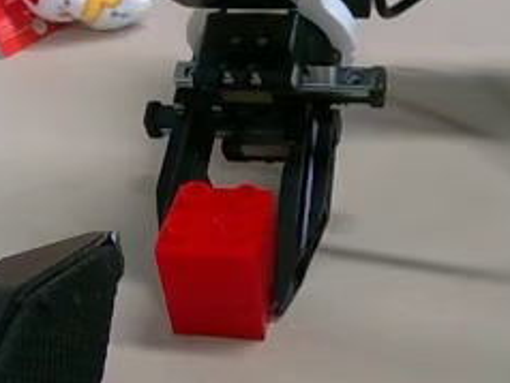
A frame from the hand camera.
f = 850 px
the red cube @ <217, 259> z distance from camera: 9.9 inches
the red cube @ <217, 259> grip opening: 1.4 inches
